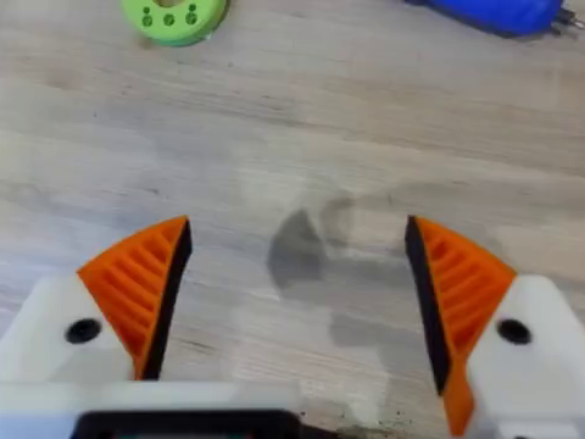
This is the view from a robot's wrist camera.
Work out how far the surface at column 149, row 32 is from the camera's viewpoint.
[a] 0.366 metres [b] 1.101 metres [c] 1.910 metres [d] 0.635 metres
[a]
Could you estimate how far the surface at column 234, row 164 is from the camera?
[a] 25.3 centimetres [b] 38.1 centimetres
[b]
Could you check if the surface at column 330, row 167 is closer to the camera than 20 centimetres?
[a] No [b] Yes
[a]
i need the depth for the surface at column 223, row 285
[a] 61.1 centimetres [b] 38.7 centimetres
[b]
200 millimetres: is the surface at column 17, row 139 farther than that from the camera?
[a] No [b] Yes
[b]
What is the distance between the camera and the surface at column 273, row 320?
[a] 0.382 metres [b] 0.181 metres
[a]
